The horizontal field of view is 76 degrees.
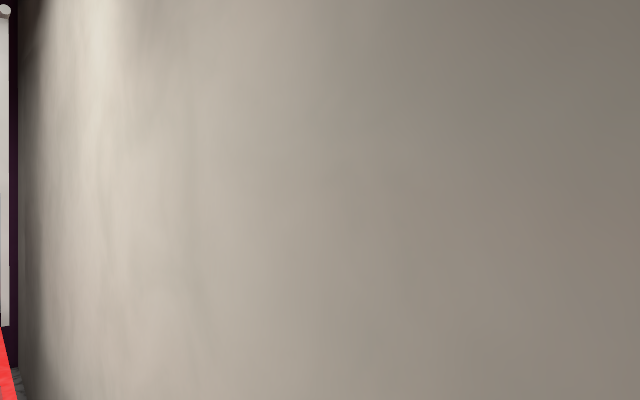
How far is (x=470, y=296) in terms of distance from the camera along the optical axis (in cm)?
36.4

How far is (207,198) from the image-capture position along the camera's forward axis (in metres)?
0.76

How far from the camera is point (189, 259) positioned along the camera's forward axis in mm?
817

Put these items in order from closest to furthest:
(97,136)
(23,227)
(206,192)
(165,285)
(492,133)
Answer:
(492,133), (206,192), (165,285), (97,136), (23,227)

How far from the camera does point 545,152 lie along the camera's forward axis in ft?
1.04

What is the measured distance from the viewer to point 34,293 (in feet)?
8.57

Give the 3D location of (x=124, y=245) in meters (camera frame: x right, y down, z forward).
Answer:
(-0.547, 0.127, 1.146)

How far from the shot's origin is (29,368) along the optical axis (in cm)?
283.9

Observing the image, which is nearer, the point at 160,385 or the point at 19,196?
the point at 160,385

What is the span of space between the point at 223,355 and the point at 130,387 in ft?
1.91

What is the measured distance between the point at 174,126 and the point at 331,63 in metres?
0.49

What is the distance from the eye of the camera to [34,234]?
8.506 ft

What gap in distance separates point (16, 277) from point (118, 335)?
291.7 centimetres

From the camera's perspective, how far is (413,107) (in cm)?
40.9

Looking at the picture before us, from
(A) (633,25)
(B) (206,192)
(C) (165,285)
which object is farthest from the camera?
(C) (165,285)

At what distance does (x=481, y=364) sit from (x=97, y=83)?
1438mm

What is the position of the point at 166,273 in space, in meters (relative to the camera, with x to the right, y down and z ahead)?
(-0.341, 0.163, 0.910)

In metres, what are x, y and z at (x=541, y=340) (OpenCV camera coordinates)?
(0.173, 0.110, 0.320)

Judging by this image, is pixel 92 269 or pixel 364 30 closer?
pixel 364 30

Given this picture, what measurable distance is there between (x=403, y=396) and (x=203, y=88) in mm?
615

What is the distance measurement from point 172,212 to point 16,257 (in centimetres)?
334.0

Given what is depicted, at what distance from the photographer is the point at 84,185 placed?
1518 mm

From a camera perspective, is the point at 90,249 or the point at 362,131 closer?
the point at 362,131
